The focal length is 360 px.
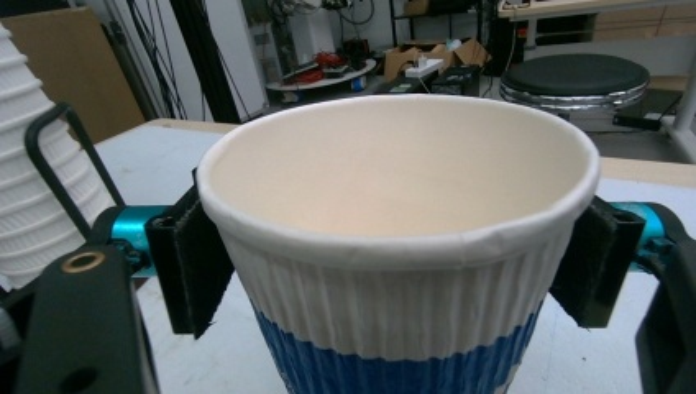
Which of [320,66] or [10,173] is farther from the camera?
[320,66]

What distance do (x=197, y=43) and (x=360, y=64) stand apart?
1985 millimetres

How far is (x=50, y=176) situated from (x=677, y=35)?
6.068 ft

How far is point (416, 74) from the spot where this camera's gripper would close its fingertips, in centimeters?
167.2

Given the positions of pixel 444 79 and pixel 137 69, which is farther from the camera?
pixel 137 69

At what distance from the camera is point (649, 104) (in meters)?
1.650

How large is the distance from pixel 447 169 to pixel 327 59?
2951mm

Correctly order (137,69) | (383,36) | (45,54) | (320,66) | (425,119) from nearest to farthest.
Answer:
(425,119) → (45,54) → (137,69) → (320,66) → (383,36)

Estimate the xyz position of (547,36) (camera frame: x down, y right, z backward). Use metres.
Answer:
(-0.683, 0.855, -1.519)

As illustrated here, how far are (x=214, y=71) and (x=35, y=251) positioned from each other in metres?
1.233

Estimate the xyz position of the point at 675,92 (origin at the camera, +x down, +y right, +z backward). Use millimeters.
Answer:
(-495, 1567, -1699)

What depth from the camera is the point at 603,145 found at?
1.555 metres

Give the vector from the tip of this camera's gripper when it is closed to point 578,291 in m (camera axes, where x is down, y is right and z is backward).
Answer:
(0.015, 0.043, 0.033)

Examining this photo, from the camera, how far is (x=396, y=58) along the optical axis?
8.208 ft

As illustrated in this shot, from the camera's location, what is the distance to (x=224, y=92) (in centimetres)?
136.4

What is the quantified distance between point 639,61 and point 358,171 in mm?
1807

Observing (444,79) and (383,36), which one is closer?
(444,79)

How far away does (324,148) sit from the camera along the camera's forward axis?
0.310 feet

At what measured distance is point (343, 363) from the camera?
2.45 inches

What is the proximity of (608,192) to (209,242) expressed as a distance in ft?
0.975

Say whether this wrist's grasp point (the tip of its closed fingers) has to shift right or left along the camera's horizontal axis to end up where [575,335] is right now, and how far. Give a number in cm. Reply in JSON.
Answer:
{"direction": "right", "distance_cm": 10.5}

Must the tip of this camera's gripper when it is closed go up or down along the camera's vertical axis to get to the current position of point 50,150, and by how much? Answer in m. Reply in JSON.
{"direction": "up", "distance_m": 0.034}

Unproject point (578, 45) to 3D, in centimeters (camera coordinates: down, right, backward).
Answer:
(-62.6, 95.5, -146.7)

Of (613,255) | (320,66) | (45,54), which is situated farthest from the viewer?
(320,66)

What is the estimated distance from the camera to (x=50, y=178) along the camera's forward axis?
20.6cm

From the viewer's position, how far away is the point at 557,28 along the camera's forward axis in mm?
1512

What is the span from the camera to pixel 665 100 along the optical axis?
164.0 centimetres
